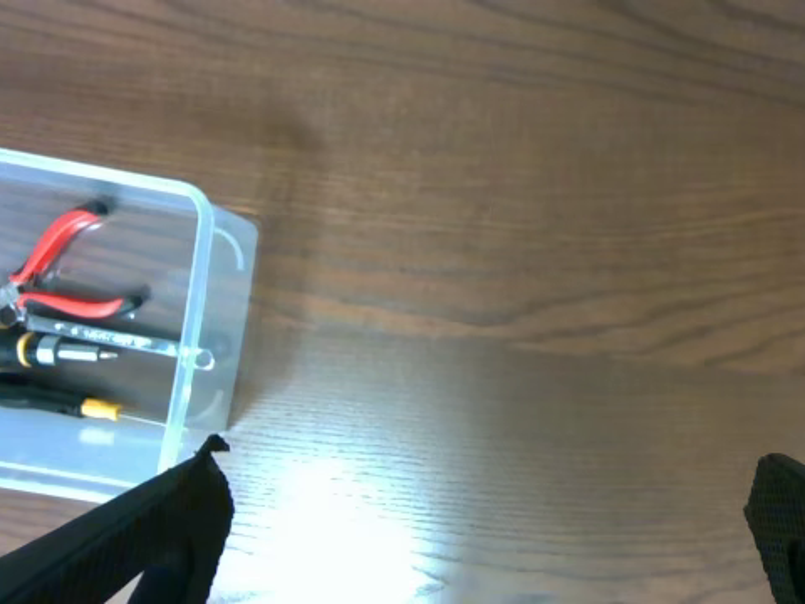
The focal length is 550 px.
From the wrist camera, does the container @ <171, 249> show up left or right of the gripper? left
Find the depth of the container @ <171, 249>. 0.399 m
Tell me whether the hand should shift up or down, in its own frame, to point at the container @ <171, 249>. down
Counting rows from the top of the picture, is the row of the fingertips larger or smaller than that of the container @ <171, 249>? larger
